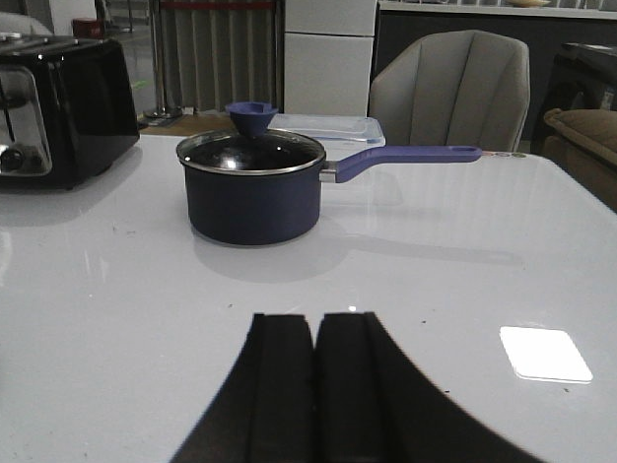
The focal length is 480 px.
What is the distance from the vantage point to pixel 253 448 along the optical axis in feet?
0.24

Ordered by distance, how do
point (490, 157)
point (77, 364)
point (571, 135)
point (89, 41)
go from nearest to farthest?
point (77, 364)
point (89, 41)
point (490, 157)
point (571, 135)

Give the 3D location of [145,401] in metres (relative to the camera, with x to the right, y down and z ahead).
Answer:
(-0.113, 0.118, 0.342)

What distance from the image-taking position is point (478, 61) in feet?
4.90

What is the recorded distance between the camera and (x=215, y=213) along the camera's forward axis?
0.53m

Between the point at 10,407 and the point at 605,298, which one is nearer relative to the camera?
the point at 10,407

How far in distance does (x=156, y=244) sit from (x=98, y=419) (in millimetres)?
244

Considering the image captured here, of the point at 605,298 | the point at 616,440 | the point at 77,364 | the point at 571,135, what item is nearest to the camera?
the point at 616,440

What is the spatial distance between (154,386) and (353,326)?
288 millimetres

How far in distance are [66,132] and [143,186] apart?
0.12 metres

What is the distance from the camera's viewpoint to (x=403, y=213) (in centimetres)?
64.3

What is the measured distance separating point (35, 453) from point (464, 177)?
66.3cm

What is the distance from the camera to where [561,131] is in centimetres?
167.4

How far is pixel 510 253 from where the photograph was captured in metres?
0.55

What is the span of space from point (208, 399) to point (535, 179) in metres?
0.64

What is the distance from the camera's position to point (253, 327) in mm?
108

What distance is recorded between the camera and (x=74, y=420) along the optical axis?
0.33 meters

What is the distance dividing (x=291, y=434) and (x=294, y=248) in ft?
1.53

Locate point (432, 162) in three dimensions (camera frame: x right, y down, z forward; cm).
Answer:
(14.2, -8.0, 55.6)

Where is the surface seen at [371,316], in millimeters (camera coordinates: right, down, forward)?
(15, 20, 115)

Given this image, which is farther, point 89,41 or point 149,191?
point 89,41

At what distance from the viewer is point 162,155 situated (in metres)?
0.82

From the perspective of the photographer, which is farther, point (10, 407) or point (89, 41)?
point (89, 41)
